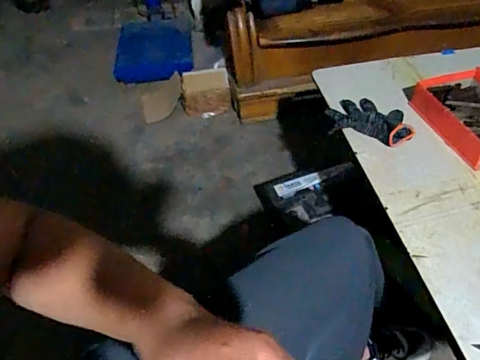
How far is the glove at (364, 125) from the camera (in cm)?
80.8
